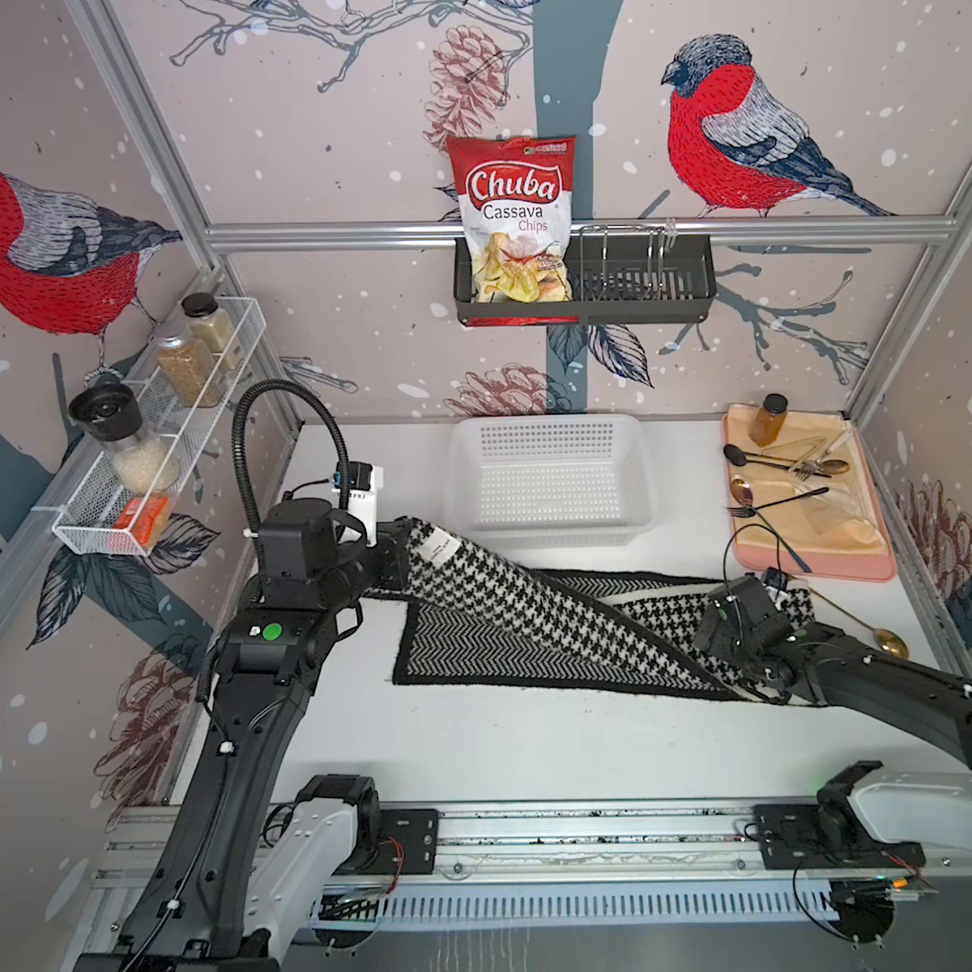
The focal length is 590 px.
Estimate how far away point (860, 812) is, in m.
0.63
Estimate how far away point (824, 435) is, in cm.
118.8
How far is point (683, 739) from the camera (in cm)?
83.0
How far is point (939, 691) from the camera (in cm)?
50.6
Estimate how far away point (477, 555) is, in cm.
80.3
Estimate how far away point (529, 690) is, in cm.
87.3
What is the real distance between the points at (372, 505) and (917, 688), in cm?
55.5
